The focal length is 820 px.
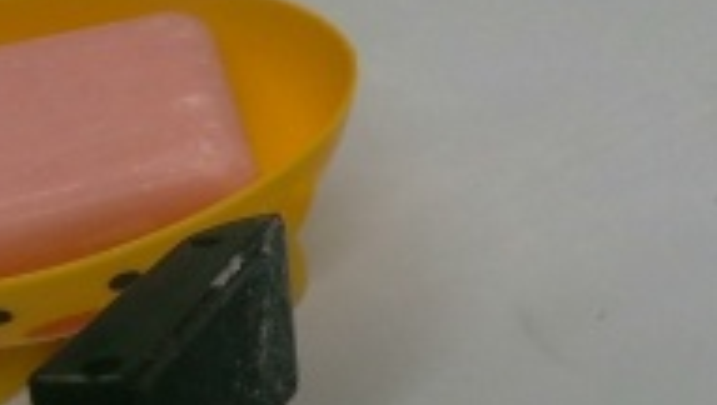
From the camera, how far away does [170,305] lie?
8.0cm

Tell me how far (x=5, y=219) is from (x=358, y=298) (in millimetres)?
80

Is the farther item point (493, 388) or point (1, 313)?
point (493, 388)

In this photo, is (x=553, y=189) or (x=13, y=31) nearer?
(x=13, y=31)

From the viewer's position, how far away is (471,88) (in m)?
0.24

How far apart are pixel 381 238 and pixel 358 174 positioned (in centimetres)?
2.2

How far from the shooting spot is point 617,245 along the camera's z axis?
0.21 meters

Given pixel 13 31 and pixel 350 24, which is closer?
pixel 13 31

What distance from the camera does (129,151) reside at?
162mm

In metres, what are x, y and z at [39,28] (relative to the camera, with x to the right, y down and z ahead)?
(-0.067, -0.037, 0.191)

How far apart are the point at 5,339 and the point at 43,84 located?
50mm

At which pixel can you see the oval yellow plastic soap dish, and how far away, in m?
(309, 88), 0.185 m

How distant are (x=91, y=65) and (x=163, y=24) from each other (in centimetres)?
1.7

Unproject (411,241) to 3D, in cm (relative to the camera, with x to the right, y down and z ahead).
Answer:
(1.4, 1.0, 21.3)

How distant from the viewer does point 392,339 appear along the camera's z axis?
0.20 m

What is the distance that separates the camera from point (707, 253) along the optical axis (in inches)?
8.09

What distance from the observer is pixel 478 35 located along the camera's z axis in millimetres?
259

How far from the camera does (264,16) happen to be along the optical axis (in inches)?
7.44
